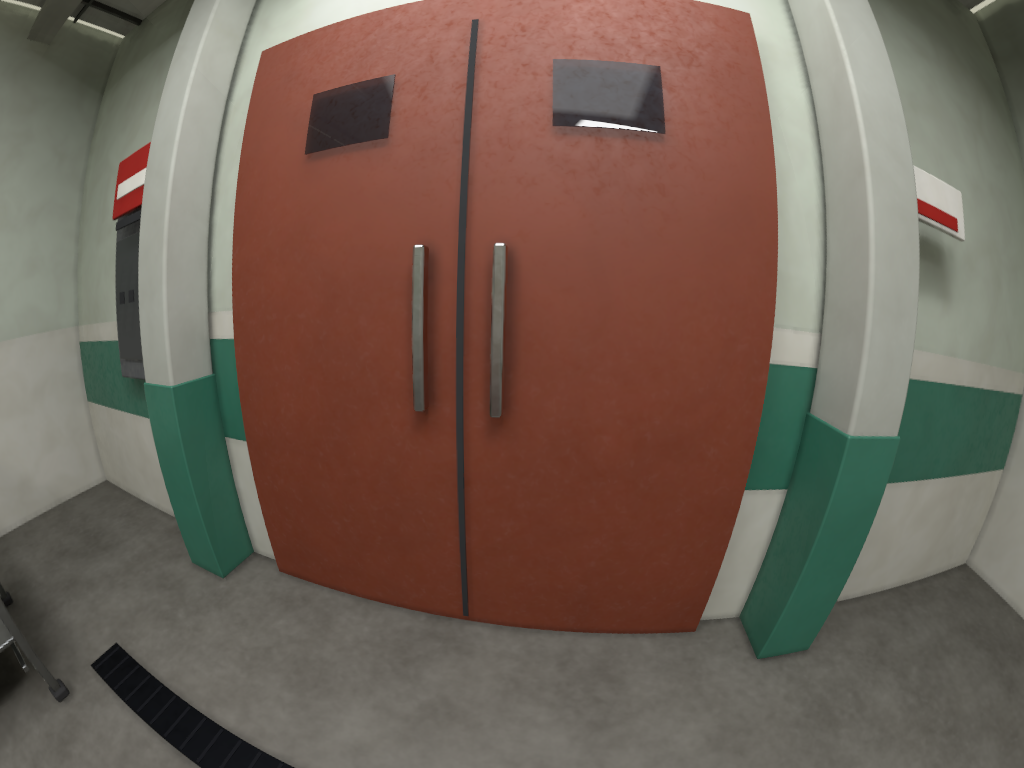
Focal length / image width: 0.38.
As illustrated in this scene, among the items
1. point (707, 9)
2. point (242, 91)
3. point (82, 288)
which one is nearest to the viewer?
point (707, 9)

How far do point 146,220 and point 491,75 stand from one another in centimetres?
163.2

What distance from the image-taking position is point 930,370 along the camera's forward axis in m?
1.062

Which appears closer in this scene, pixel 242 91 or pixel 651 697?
pixel 651 697

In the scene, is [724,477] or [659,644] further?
[659,644]

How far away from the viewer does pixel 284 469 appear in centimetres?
150.6

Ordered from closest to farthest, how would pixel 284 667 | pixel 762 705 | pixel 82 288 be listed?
pixel 762 705, pixel 284 667, pixel 82 288

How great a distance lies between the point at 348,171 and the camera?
3.896 ft

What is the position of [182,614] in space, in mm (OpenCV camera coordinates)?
(-1582, 1107, 1181)

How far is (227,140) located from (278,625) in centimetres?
229.1

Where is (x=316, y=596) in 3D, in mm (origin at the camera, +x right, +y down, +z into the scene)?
(-955, 1038, 1564)

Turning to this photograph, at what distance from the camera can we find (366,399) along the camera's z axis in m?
1.365

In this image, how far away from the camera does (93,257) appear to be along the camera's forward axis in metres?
1.594

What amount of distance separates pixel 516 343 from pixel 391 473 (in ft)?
2.252

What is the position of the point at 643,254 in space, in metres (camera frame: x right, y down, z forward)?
(0.406, -0.400, 1.126)

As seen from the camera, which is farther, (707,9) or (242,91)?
(242,91)

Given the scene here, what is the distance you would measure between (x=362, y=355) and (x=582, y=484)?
897 millimetres

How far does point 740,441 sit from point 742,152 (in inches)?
39.08

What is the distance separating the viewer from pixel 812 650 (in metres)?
1.120

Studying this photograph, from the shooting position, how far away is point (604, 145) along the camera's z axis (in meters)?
1.062

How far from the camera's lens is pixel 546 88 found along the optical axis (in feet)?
3.407

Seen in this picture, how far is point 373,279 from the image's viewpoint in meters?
1.263

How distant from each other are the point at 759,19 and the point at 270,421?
2695mm
